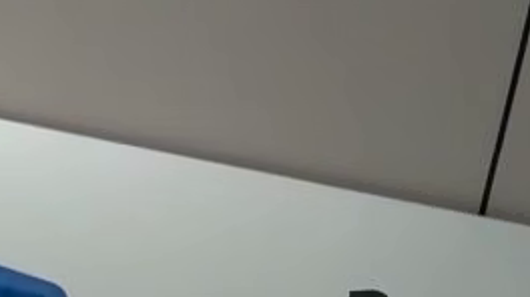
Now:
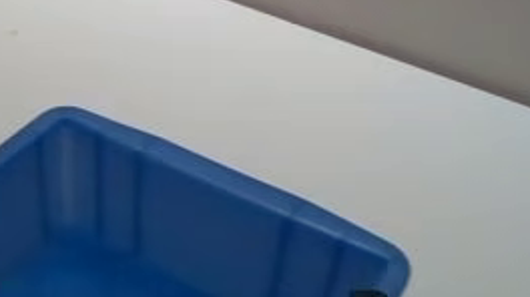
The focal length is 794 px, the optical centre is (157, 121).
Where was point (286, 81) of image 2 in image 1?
[11, 173]
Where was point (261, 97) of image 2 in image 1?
out of view
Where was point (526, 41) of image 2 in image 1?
[215, 106]
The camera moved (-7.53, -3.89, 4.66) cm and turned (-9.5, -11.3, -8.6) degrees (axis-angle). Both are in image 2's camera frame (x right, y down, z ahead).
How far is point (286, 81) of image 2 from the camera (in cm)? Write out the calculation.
Match in image 1: (11, 173)
Lens distortion: small
With the camera's turn undone = (11, 173) rotated by (9.5, 11.3, 8.6) degrees = (173, 31)
Disparity in x = 173 - 286 = -113 px
Pixels from centre = 173 - 157 = 16 px
Depth = (focal length × move right - pixels from centre × move ahead) / disparity = (794 × (-7.53) - 16 × 4.66) / (-113) = (-5978.82 - 74.56) / (-113) = -6053.38 / (-113) = 53.6 cm
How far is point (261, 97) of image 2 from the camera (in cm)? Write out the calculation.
Match in image 1: out of view, so can't triangulate
Estimated depth ≈ 51.6 cm
